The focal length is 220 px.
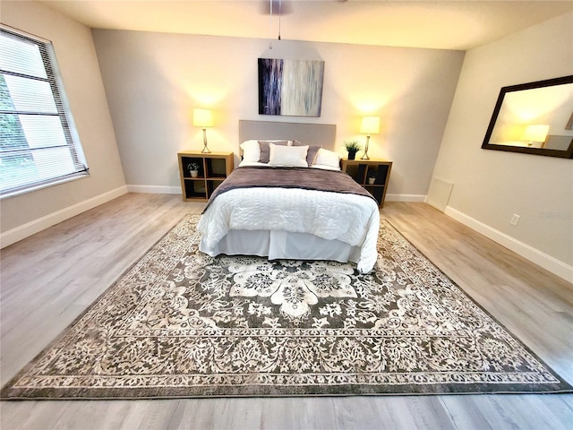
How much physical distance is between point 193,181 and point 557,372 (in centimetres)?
424

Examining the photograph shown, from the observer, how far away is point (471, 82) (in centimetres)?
320

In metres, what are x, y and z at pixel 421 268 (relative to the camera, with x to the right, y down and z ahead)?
(1.29, 0.51, 2.13)

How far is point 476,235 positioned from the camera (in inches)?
114

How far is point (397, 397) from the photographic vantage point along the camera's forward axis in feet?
3.60

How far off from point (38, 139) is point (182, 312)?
278cm

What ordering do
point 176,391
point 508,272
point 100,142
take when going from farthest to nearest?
point 100,142, point 508,272, point 176,391

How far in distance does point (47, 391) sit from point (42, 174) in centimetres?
262

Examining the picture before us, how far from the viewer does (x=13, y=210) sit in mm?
2227

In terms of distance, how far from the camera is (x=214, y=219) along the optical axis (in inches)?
77.8

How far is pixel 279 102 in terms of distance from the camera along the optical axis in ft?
11.3

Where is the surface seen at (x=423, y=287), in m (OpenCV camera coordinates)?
(1.16, 0.61, 1.88)

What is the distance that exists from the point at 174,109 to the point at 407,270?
3.87 meters

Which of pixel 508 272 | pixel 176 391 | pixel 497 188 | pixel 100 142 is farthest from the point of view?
pixel 100 142

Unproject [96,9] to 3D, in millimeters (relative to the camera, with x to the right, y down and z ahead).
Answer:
(-2141, -2312, 2512)

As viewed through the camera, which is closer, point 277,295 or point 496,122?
point 277,295

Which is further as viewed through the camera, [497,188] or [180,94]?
[180,94]

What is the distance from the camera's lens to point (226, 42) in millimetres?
3205

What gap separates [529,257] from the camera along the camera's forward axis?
7.76ft

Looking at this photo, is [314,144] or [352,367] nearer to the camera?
[352,367]

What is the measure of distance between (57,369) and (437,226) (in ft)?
12.6

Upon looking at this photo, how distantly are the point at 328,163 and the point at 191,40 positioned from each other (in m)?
2.62

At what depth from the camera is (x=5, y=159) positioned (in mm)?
2229
